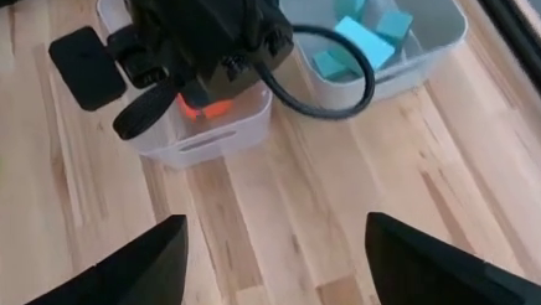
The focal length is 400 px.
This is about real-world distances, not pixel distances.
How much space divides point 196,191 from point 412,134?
0.229 m

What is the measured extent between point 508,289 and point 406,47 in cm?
41.4

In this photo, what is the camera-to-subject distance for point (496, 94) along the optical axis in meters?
0.423

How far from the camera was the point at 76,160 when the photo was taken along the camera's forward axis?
444 millimetres

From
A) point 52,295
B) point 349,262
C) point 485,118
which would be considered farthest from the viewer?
point 485,118

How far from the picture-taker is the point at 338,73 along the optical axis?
0.430 meters

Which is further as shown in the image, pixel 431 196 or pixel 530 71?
pixel 530 71

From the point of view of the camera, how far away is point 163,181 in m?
0.427

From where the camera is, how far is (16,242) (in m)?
0.418

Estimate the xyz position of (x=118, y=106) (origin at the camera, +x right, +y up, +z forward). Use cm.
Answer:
(-17.8, 5.4, 46.0)

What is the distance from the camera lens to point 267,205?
0.409 m

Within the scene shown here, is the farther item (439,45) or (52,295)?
(439,45)

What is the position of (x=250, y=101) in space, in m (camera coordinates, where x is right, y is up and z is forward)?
(-0.023, 0.057, 0.446)

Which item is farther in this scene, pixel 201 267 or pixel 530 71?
pixel 530 71

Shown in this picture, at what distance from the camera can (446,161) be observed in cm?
40.7

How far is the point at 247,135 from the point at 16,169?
0.280 metres

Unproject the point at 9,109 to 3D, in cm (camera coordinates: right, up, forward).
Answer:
(-32.3, 5.3, 47.4)

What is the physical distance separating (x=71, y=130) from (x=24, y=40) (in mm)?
159

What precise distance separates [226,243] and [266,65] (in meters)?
0.219

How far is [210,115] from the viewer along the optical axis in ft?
1.418

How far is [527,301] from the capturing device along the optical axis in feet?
0.207

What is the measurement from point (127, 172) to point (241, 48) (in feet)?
0.894

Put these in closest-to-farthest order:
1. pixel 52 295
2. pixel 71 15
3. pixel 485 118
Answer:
pixel 52 295 < pixel 485 118 < pixel 71 15
